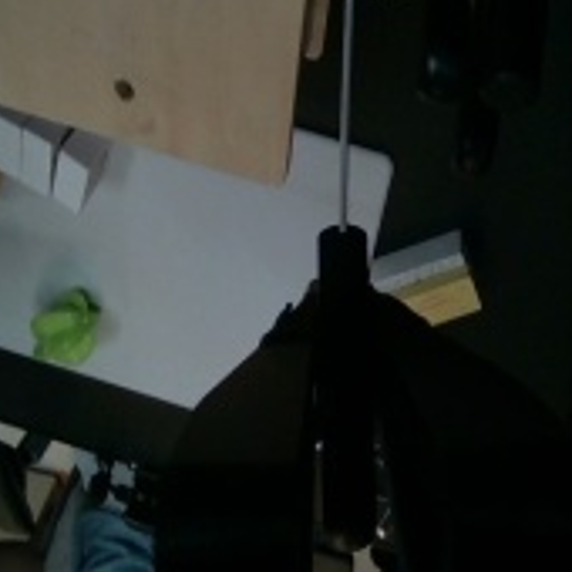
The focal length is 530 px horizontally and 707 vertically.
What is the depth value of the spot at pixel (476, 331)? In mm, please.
Approximately 421 millimeters

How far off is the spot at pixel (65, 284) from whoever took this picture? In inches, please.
Approximately 19.1 inches

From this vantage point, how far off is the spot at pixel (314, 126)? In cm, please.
Approximately 35.6 centimeters

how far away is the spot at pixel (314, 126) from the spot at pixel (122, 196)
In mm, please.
Approximately 162 millimeters

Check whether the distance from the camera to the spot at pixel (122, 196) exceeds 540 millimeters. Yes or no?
No

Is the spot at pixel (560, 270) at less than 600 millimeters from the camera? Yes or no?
Yes

